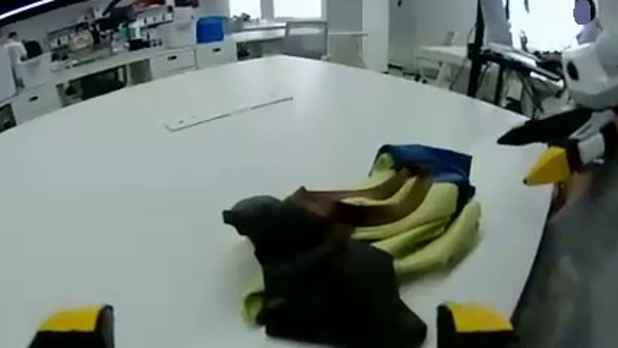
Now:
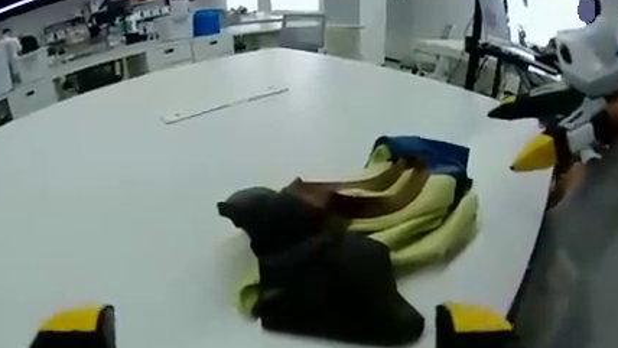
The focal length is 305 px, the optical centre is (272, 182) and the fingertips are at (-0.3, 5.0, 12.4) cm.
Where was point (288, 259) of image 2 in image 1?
[292, 268]
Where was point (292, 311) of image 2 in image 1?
[296, 318]
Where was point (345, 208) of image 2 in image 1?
[349, 217]
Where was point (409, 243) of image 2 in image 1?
[412, 251]
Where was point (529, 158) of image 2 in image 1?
[542, 170]
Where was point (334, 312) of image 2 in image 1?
[338, 320]
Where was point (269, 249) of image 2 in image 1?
[274, 258]
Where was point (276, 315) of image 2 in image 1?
[280, 323]
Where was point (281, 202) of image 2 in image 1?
[285, 211]
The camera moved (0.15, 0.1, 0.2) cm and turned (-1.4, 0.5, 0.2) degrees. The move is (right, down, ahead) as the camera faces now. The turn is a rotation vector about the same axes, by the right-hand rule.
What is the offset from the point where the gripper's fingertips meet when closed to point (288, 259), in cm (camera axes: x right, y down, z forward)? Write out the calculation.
Same point in image 1: (292, 268)
Lens distortion: small
Corrected for the turn = (292, 268) rotated by (1.4, -0.5, -0.2) degrees = (289, 260)
Disparity in x = 289 - 288 = 1 px, too small to triangulate
Estimated depth ≈ 20.9 cm
Right of the camera = (x - centre x) * depth / focal length = (288 - 272) * 20.9 / 305 = 1.1 cm
Down from the camera = (y - centre y) * depth / focal length = (259 - 182) * 20.9 / 305 = 5.3 cm
From the fingertips = (right, down, depth) - fingertips = (1.1, 5.3, 20.9) - (-0.3, 5.0, 12.4) = (1.4, 0.3, 8.5) cm
Between the fingers? no
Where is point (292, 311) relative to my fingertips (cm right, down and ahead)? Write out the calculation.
Same point in image 1: (296, 318)
Lens distortion: small
Corrected for the turn = (296, 318) rotated by (1.4, -0.5, -0.2) degrees = (294, 309)
Disparity in x = 294 - 292 = 2 px, too small to triangulate
Estimated depth ≈ 19.5 cm
Right of the camera ≈ 1.4 cm
Down from the camera ≈ 8.8 cm
From the fingertips = (right, down, depth) - fingertips = (1.4, 8.8, 19.5) - (-0.3, 5.0, 12.4) = (1.7, 3.8, 7.1) cm
Between the fingers? no
